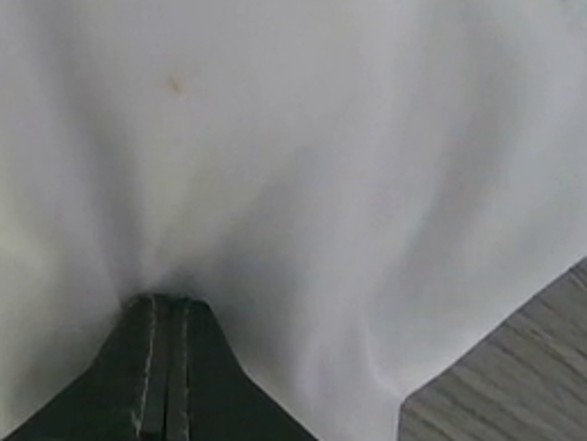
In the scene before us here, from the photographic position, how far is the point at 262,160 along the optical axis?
0.130 metres

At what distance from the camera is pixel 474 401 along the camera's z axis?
173mm

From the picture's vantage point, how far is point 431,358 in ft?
0.488

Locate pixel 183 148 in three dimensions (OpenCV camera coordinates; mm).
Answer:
(-16, -10, 129)

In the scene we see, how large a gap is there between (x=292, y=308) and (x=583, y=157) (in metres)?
0.048

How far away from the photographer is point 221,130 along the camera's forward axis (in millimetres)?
128

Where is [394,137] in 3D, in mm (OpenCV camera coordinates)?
(14, -12, 132)

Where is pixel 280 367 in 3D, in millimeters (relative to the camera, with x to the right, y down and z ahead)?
(-2, 23, 142)

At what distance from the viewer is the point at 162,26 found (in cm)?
12.3

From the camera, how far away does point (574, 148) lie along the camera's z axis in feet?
0.441

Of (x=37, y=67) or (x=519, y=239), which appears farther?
(x=519, y=239)

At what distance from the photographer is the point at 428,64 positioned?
12.9cm

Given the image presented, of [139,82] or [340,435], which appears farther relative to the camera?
[340,435]

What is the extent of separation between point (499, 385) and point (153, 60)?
93 millimetres

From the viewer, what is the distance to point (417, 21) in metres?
0.127

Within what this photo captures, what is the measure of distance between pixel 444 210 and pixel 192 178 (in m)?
0.038

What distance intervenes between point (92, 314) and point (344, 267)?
3.9cm

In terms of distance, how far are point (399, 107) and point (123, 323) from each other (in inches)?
2.00

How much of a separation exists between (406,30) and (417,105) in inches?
0.43

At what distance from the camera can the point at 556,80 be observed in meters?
0.130
